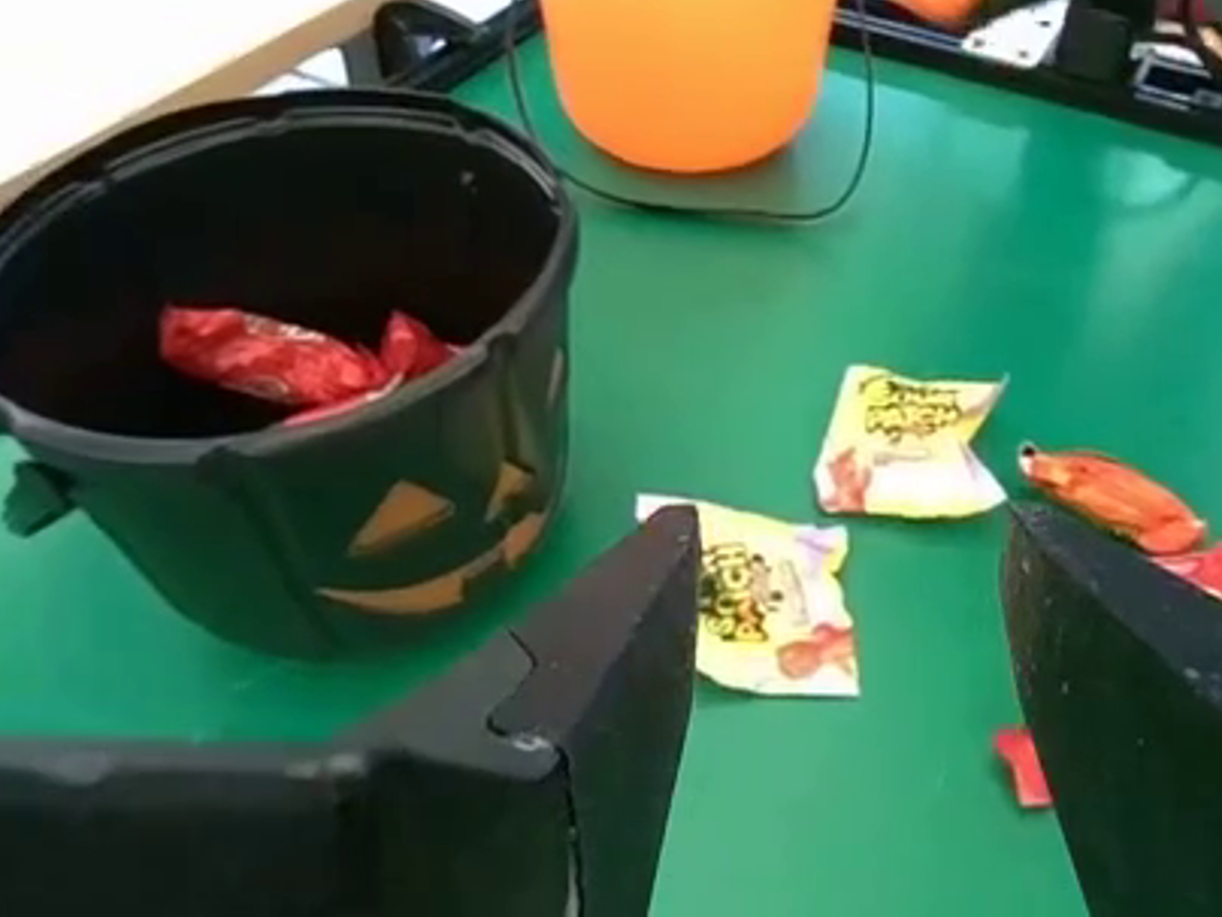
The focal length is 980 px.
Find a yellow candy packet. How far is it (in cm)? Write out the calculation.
Pixel: (775, 624)
Edges: (747, 512), (747, 691)
Size in pixels = 691 − 512 = 179 px
Actual size ≈ 6.3 cm
Distance from the camera = focal length × actual size ÷ size in pixels = 980 × 6.3 ÷ 179 = 34.5 cm
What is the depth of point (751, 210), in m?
0.528
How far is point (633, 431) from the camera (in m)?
0.417
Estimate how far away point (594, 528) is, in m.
0.380
